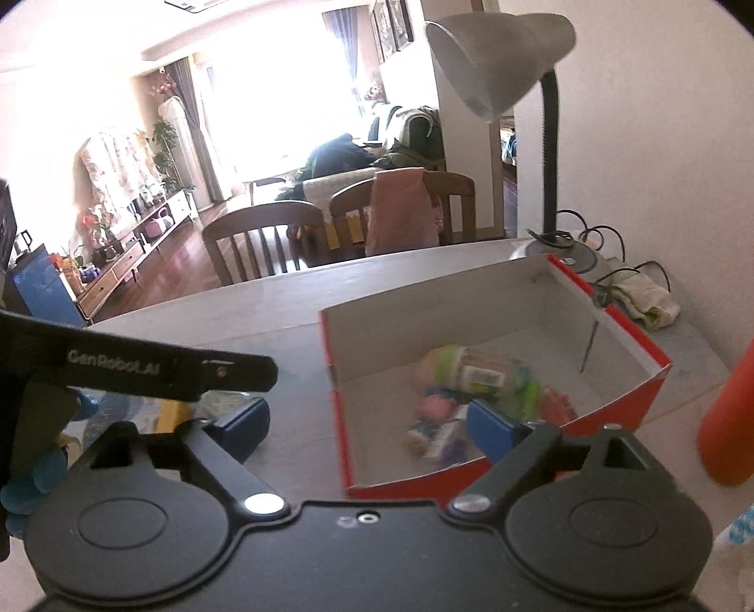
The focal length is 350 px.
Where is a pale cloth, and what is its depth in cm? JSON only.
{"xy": [401, 215], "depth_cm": 103.4}
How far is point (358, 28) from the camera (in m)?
3.278
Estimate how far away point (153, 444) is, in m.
0.074
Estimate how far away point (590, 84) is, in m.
0.500
